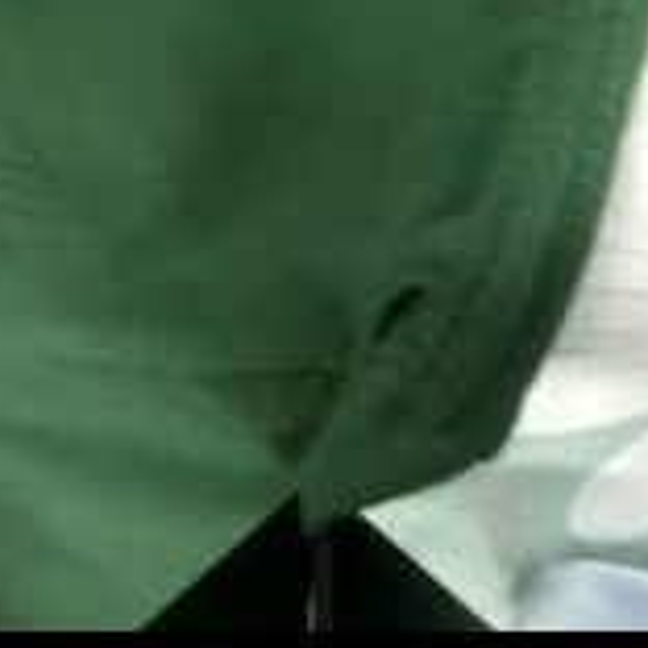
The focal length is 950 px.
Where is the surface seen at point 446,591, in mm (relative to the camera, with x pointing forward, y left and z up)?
(144, -19, -41)

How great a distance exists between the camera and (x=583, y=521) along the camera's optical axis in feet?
0.58

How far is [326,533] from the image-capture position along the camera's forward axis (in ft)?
0.56

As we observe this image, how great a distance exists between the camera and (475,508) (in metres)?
0.19

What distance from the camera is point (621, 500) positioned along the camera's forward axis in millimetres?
170

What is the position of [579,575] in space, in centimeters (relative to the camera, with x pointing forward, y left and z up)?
(18.5, -4.9, -4.9)

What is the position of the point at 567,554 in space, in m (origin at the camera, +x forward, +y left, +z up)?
(0.187, -0.047, -0.045)

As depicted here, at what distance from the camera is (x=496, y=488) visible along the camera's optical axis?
18.2cm

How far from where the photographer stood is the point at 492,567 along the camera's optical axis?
19.8cm

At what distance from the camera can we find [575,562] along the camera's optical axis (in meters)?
0.19

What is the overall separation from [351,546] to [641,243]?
6.9 cm

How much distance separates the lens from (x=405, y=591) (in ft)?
0.47

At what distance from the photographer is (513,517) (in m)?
0.18

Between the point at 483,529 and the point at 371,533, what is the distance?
31 millimetres
